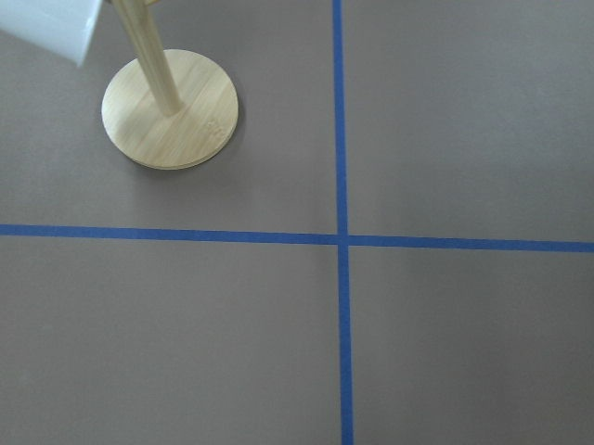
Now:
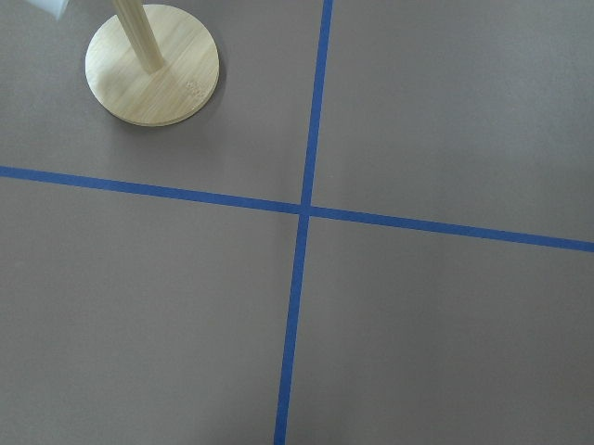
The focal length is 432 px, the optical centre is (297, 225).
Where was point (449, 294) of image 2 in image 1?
[504, 322]
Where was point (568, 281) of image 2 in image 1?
out of view
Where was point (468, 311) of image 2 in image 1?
[523, 341]
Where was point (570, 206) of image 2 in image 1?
out of view
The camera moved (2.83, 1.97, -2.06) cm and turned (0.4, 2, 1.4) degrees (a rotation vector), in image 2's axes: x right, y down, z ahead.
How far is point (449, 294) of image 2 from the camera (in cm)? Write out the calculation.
In image 1: (504, 322)
Lens distortion: small
Corrected for the turn = (504, 322) rotated by (-0.4, -2, -1.4) degrees = (488, 319)
Disparity in x = 488 - 449 = 39 px
Pixels from centre = 488 - 297 = 191 px
Depth = (focal length · move right - pixels from centre · move ahead) / disparity = (432 · 2.83 - 191 · (-2.06)) / 39 = (1222.56 - (-393.46)) / 39 = 1616.02 / 39 = 41.4 cm
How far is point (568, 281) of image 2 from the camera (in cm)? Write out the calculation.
In image 1: out of view, so can't triangulate
Depth ≈ 42.9 cm
